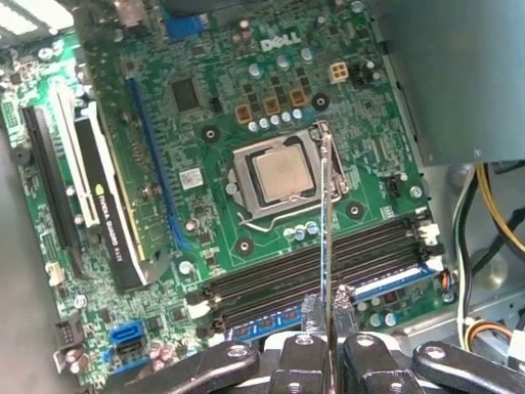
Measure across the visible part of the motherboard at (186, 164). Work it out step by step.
Real size ≈ 24.8 cm
Edges: (27, 201), (401, 115)
Apparent size = √((401 - 27)² + (201 - 115)²) = 384 px
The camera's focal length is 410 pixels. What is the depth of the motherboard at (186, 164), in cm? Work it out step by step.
Depth = focal length · real size / apparent size = 410 · 24.8 / 384 = 26.5 cm
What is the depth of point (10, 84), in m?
0.254
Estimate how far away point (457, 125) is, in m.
0.224
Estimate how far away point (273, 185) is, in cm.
25.9
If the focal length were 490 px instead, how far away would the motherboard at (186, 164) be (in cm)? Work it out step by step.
Depth = focal length · real size / apparent size = 490 · 24.8 / 384 = 31.6 cm
